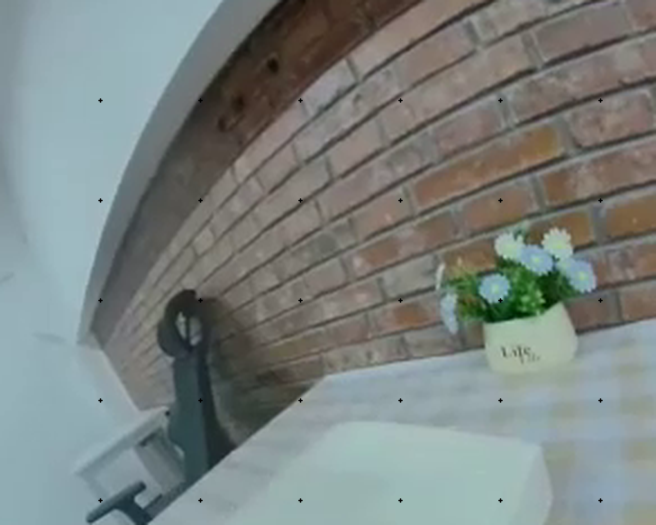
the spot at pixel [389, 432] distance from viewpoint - 26.3 cm
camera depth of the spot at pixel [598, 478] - 16.5 cm
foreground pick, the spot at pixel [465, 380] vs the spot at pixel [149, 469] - the spot at pixel [465, 380]
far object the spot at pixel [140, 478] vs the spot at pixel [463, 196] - the spot at pixel [140, 478]
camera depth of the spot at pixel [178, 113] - 77.2 cm
